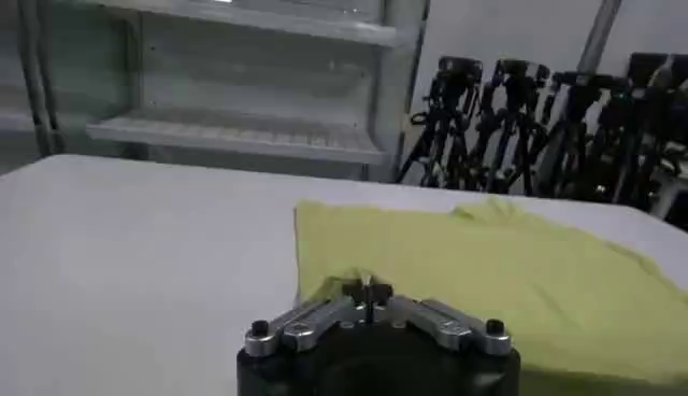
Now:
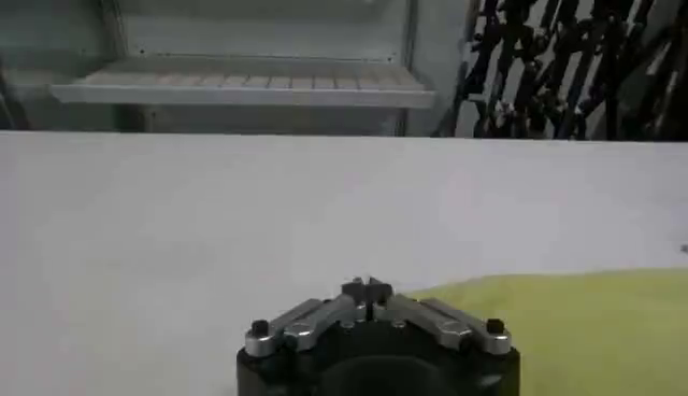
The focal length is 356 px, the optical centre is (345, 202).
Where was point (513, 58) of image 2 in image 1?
[447, 133]
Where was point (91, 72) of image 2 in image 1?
[114, 116]
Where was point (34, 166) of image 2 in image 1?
[108, 177]
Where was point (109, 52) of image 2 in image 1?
[129, 101]
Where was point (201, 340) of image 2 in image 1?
[219, 257]
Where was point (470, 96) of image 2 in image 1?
[420, 158]
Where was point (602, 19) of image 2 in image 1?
[514, 111]
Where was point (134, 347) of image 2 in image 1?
[187, 257]
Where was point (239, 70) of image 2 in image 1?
[234, 124]
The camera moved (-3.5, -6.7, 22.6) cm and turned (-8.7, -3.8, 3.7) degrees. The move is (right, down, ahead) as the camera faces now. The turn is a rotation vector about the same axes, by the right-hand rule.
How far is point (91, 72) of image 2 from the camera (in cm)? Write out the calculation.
In image 1: (114, 116)
Lens distortion: small
Without the rotation = (114, 116) rotated by (8.7, 3.8, -3.7) degrees = (130, 76)
Shift in x = 130 - 91 = 39 px
Pixels from centre = 130 - 345 = -215 px
Depth = (focal length × move right - pixels from centre × move ahead) / shift = (356 × (-3.5) - (-215) × 22.6) / 39 = (-1246 - (-4859)) / 39 = 3613 / 39 = 92.6 cm
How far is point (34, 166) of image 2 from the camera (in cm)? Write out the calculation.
In image 1: (108, 177)
Lens distortion: small
Without the rotation = (108, 177) rotated by (8.7, 3.8, -3.7) degrees = (134, 138)
Shift in x = 134 - 34 = 100 px
Pixels from centre = 134 - 345 = -211 px
Depth = (focal length × move right - pixels from centre × move ahead) / shift = (356 × (-3.5) - (-211) × 22.6) / 100 = (-1246 - (-4768.6)) / 100 = 3522.6 / 100 = 35.2 cm
